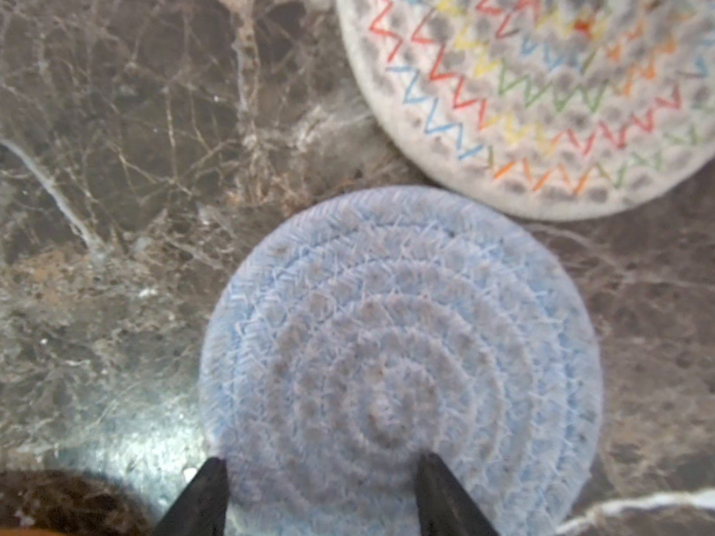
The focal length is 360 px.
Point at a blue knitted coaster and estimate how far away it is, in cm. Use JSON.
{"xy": [400, 335], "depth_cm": 9.3}
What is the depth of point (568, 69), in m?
0.08
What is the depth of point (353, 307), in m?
0.09
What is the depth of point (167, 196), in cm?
9.5
